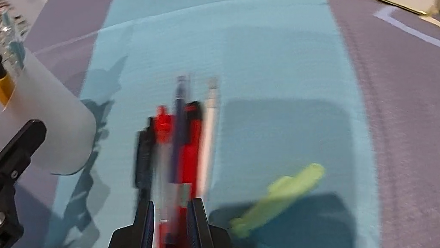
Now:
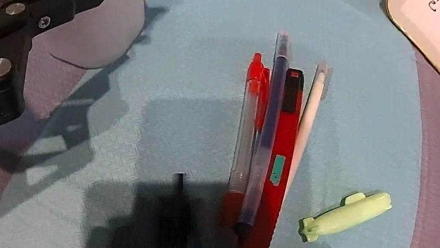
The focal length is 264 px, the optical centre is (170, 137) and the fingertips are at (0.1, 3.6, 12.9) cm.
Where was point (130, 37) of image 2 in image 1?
[90, 139]
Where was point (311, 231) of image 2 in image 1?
[236, 230]
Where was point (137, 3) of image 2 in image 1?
[80, 114]
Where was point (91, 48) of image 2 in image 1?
[67, 160]
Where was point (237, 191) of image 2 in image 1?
[164, 221]
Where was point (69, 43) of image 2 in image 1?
[53, 163]
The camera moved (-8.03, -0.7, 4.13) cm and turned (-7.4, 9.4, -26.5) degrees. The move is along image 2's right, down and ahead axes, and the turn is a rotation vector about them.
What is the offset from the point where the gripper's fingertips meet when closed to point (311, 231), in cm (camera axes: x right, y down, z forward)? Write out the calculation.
Match in image 1: (236, 230)
Lens distortion: too large to triangulate
Estimated depth ≈ 11.3 cm
Right of the camera ≈ 7.1 cm
Down from the camera ≈ 4.7 cm
Offset = (right, down, depth) - fingertips = (7.1, 4.7, 11.3) - (0.1, 3.6, 12.9) = (7.0, 1.1, -1.6) cm
Is that point where the fingertips would close? no
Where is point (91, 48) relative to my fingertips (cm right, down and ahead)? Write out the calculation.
Match in image 1: (67, 160)
Lens distortion: too large to triangulate
Estimated depth ≈ 14.2 cm
Right of the camera ≈ -4.6 cm
Down from the camera ≈ -5.2 cm
Offset = (right, down, depth) - fingertips = (-4.6, -5.2, 14.2) - (0.1, 3.6, 12.9) = (-4.7, -8.8, 1.3) cm
Is that point where the fingertips would close? no
